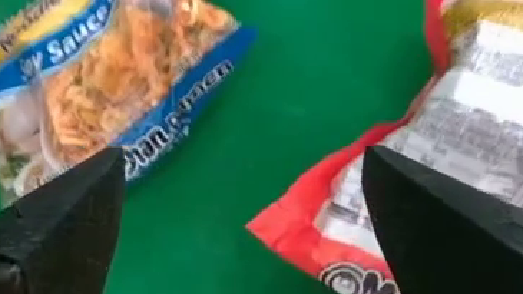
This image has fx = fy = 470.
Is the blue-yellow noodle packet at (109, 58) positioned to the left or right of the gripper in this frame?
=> left
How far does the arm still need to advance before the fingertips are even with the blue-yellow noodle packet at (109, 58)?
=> around 8.8 centimeters
